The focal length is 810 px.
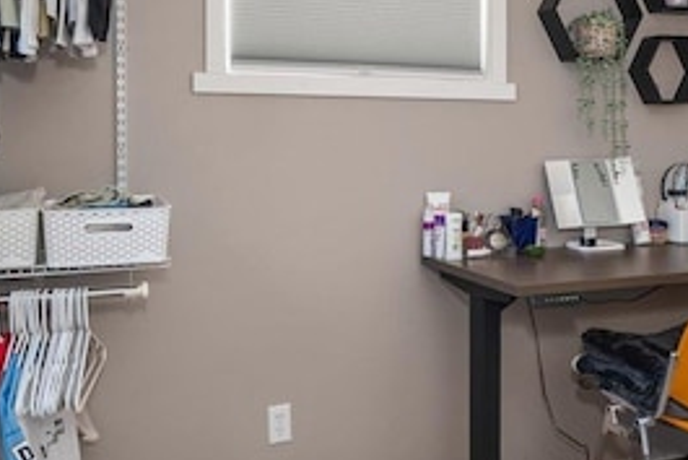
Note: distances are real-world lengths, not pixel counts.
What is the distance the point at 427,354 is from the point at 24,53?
158 cm

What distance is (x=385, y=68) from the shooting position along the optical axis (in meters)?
2.74

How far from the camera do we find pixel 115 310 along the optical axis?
2.51 meters

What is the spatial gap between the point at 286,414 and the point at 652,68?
1855 mm

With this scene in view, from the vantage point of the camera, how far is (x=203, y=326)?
260 centimetres

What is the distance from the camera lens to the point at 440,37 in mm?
2801

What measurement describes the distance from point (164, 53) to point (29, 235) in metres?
0.68

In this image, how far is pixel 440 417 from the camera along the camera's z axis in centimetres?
289

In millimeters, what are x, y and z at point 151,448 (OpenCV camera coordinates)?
(-549, 625, 2596)

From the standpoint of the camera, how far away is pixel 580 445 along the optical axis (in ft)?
10.1

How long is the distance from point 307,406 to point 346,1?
1327 millimetres

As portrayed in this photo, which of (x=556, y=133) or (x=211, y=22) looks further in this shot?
(x=556, y=133)

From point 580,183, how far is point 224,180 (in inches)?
50.9

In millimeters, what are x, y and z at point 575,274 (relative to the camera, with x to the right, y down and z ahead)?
(686, 128, 2383)

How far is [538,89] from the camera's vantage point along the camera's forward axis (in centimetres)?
290

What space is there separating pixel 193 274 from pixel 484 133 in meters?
1.09

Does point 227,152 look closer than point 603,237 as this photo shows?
Yes

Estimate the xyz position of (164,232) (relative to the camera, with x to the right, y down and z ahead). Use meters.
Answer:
(-0.46, 0.00, 2.23)

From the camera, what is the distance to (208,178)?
2555mm

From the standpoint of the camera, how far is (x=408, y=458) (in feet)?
9.42

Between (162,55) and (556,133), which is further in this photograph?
(556,133)
